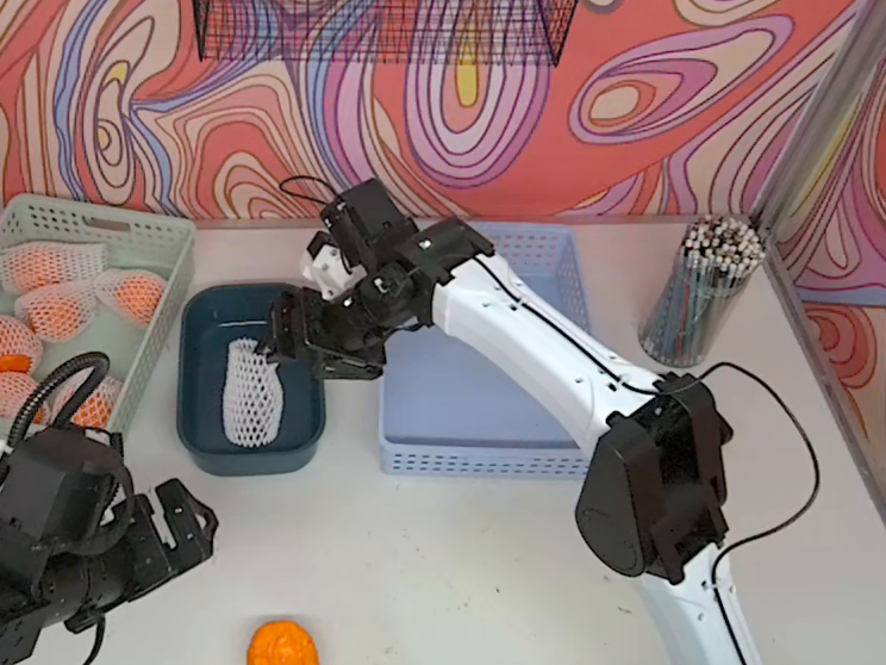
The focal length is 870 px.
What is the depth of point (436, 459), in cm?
93.9
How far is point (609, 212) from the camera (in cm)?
125.7
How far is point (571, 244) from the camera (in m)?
1.103
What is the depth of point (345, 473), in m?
0.976
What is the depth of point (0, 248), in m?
1.117
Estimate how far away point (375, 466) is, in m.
0.980
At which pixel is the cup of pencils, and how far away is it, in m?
(717, 255), 0.941 m
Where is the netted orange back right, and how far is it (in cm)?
(135, 293), 107.1 cm
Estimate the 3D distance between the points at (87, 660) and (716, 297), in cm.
76.3
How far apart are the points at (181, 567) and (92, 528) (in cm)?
10.4
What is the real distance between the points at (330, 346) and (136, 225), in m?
0.419
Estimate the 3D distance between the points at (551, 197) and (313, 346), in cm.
57.9
